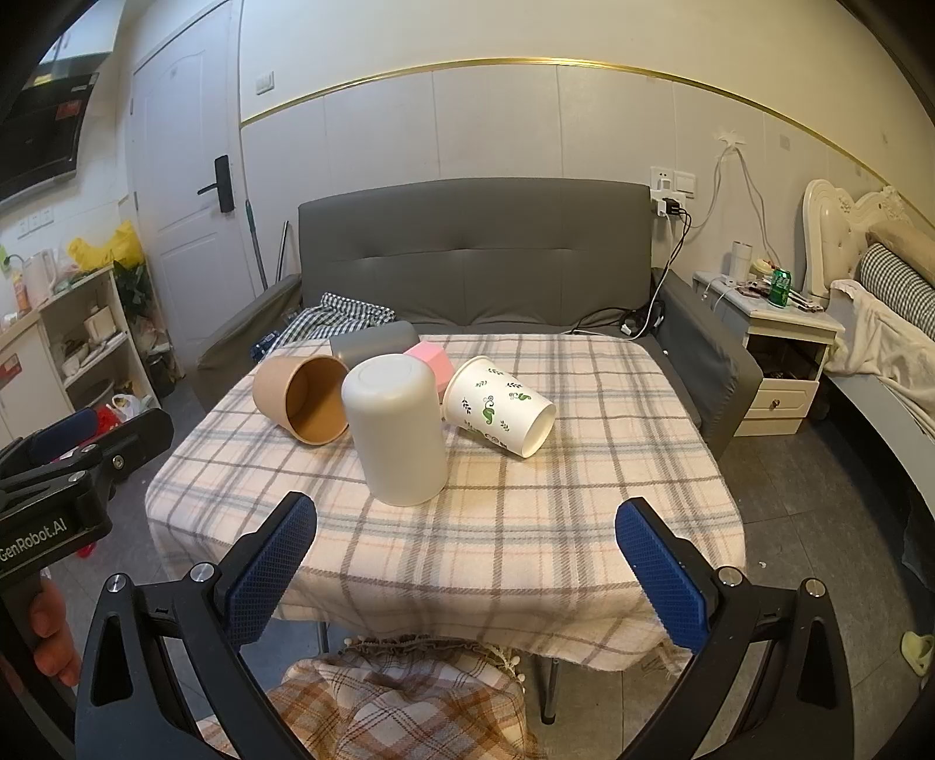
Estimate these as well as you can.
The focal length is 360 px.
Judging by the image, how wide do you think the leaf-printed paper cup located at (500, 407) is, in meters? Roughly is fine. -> Approximately 0.06 m.
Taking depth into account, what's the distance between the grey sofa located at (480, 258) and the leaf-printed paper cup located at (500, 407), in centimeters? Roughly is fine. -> 84 cm
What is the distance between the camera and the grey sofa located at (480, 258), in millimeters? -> I'd estimate 1023 mm.
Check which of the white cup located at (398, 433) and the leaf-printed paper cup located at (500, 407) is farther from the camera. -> Farther: the leaf-printed paper cup
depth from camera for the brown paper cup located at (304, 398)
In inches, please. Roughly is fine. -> It's 15 in away.
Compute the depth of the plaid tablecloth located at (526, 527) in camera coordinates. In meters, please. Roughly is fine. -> About 0.25 m from the camera.
